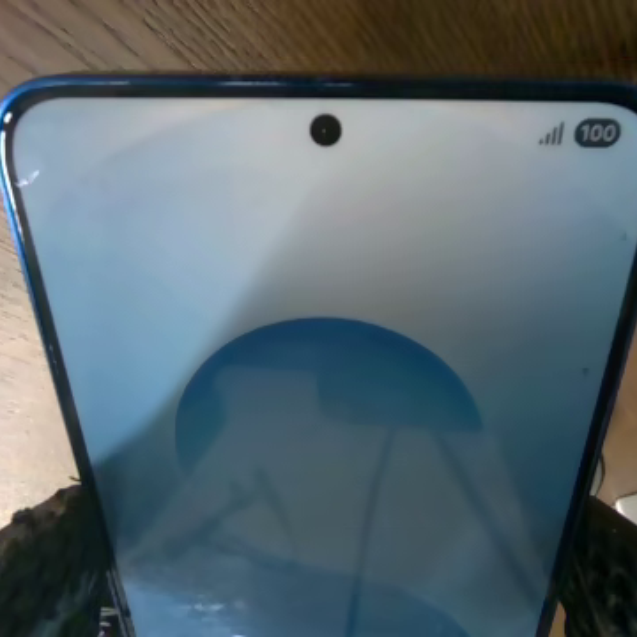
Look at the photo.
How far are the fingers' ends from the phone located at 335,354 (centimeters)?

~3.4 centimeters

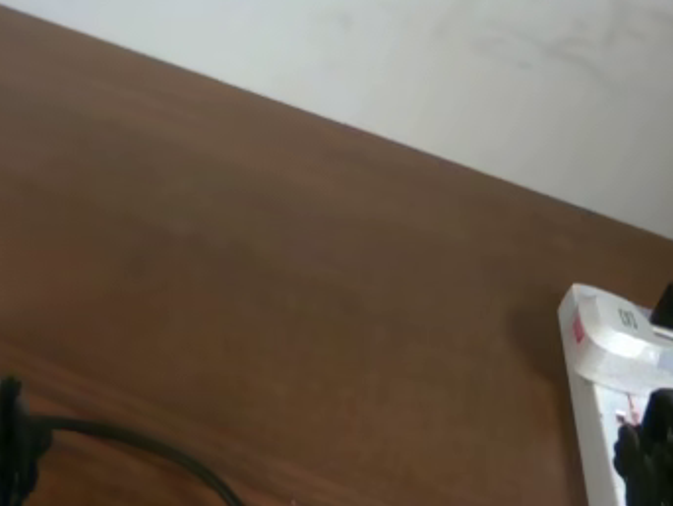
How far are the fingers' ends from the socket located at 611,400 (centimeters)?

~30.6 centimeters

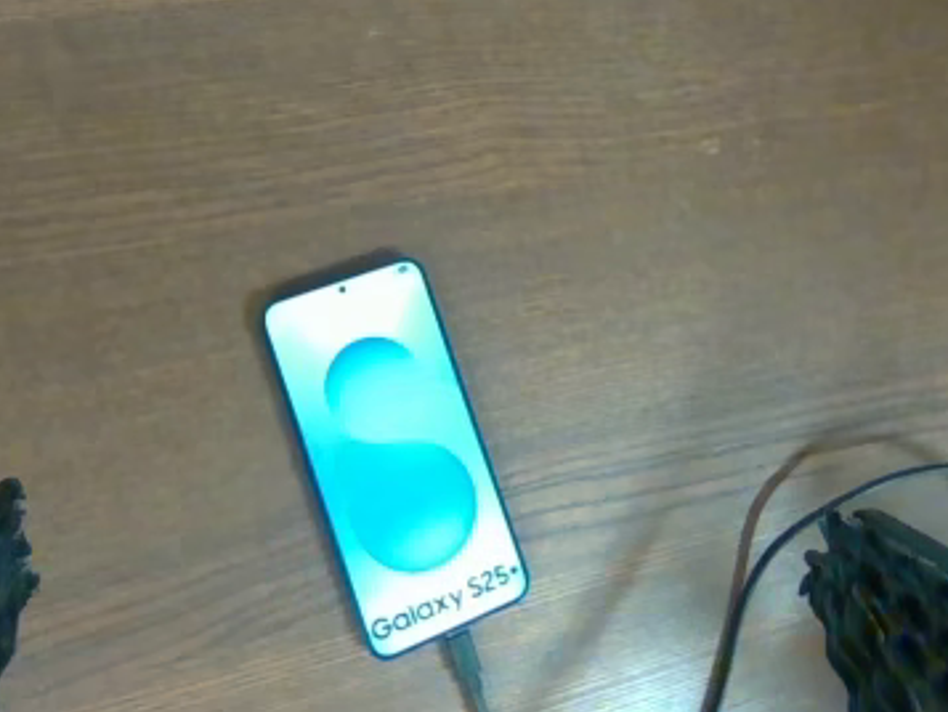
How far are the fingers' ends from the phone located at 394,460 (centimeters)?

~28.2 centimeters

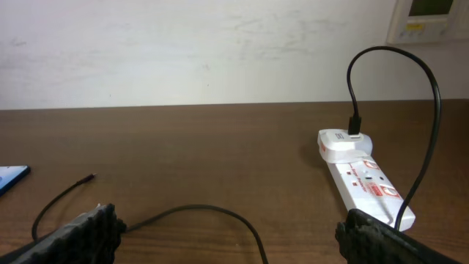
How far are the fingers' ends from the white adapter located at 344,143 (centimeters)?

~29.5 centimeters

